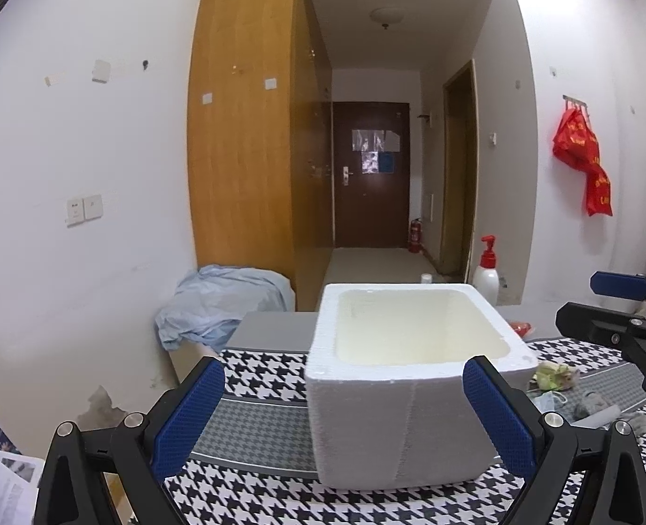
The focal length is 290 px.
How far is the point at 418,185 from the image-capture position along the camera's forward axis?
12.066 ft

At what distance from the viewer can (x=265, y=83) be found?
1.248m

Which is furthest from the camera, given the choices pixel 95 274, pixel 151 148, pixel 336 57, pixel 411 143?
pixel 411 143

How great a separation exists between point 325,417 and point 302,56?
6.161ft

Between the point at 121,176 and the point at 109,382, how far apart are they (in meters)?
0.798

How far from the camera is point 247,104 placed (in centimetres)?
129.0

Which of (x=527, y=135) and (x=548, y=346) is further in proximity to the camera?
(x=527, y=135)

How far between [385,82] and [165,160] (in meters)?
3.296

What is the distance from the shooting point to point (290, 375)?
0.422m

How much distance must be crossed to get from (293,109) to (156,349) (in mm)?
1358

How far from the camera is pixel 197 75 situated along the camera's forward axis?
1.250 meters

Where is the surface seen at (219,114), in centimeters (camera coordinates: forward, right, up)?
(131.6, -55.8, 77.8)

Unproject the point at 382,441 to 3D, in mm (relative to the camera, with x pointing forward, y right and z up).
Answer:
(192, 45, -140)

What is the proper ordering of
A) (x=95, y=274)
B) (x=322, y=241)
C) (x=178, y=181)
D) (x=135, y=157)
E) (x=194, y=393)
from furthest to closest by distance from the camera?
(x=322, y=241) → (x=178, y=181) → (x=135, y=157) → (x=95, y=274) → (x=194, y=393)

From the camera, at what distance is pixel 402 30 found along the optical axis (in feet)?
6.855

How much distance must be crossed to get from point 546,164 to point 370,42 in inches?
95.65

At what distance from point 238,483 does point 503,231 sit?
72.53 inches

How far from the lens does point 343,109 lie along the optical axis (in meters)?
3.492

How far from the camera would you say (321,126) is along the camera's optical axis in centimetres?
257.9

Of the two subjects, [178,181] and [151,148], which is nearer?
[151,148]

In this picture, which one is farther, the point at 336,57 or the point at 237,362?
the point at 336,57

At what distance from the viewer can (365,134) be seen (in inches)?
140.30

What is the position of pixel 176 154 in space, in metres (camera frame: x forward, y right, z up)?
(1.290, -0.764, 0.563)
